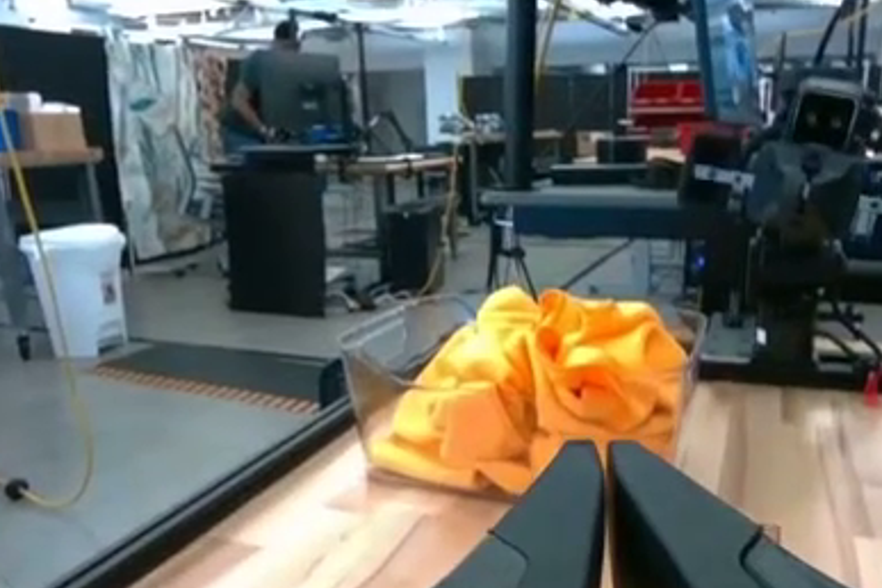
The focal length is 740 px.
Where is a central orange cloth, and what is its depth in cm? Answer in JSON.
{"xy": [554, 372], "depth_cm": 47.7}
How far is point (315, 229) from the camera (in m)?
4.146
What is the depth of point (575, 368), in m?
0.464
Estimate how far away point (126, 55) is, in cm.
509.6
